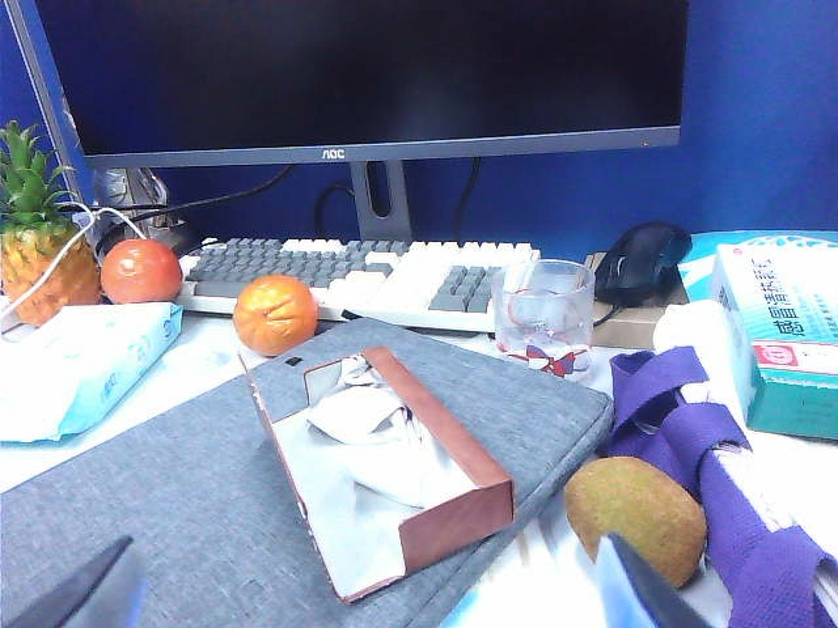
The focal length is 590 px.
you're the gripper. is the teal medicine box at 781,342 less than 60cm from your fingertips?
yes
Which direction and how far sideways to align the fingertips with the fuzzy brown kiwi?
right by 10.5cm
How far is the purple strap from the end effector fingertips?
~25.8cm
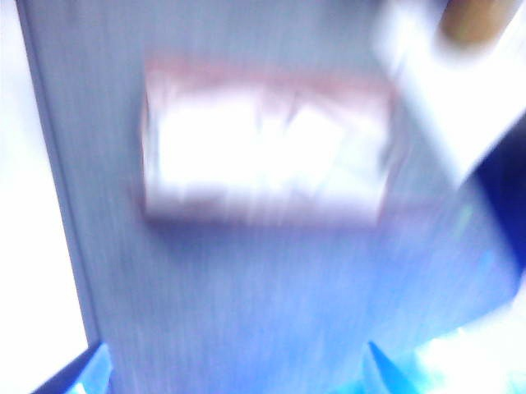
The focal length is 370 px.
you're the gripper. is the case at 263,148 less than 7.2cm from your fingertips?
no
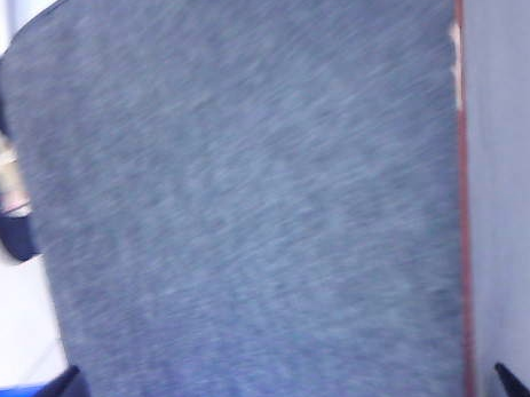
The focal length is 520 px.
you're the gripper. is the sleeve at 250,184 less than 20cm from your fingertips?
yes
